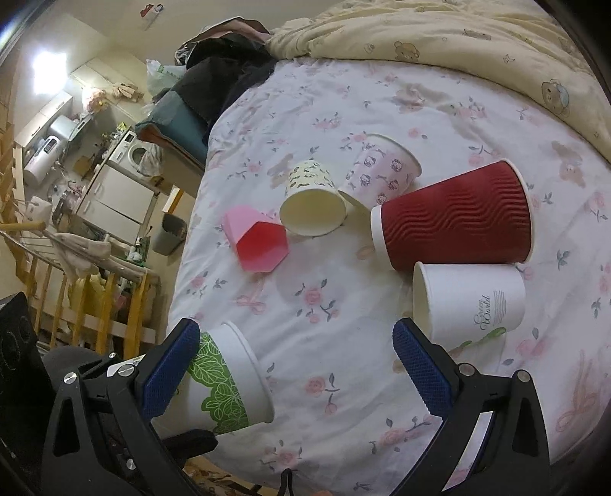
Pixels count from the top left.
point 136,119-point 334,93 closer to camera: point 334,93
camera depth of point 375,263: 0.225 m
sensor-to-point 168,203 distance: 1.908 m
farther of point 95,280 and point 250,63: point 95,280
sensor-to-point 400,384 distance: 0.158 m
